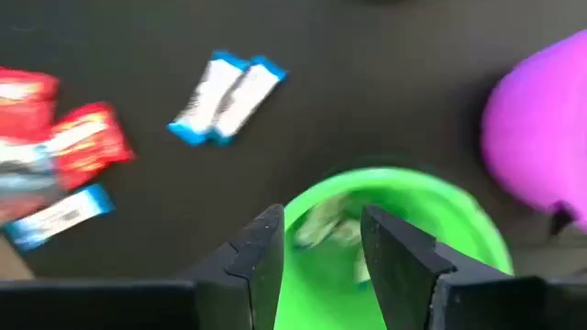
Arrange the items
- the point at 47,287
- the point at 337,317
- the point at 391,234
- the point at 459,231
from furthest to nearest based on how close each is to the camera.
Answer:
the point at 337,317 > the point at 459,231 > the point at 391,234 > the point at 47,287

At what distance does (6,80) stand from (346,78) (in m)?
0.349

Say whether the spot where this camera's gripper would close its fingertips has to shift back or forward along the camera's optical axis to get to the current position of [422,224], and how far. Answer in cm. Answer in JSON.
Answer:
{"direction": "forward", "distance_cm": 14.5}

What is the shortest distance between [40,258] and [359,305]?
359 mm

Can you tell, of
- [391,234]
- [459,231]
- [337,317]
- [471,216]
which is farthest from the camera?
[337,317]

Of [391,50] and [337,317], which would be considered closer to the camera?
[337,317]

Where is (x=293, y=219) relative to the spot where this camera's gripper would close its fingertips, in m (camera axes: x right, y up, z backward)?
(-0.014, -0.015, -0.077)

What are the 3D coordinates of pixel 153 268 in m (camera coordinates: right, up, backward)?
(-0.165, -0.116, -0.334)

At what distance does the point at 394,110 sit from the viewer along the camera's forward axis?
30.6 centimetres

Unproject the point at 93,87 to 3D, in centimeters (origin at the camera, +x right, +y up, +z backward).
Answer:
(-21.8, 8.2, -31.1)

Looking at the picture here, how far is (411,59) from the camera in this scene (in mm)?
300

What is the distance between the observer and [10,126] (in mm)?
307

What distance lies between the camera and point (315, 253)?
314 millimetres

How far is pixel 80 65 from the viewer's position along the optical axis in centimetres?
30.9

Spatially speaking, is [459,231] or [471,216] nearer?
[471,216]

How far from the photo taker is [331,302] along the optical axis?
285mm

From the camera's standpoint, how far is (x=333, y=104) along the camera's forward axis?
30.7 centimetres

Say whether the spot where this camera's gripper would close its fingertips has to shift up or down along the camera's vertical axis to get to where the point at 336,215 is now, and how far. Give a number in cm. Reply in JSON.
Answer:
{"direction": "down", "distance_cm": 3.2}

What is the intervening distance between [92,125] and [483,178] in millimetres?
412

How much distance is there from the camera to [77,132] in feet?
0.995

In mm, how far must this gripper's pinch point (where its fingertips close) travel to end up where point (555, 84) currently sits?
201

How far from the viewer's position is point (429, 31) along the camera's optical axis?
0.972 feet

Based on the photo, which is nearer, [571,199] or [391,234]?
[391,234]

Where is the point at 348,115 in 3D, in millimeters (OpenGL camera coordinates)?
(50, 51, -308)

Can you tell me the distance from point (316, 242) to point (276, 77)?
173 mm

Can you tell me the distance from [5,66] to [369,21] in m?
0.381

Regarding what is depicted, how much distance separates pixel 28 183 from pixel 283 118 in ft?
0.906
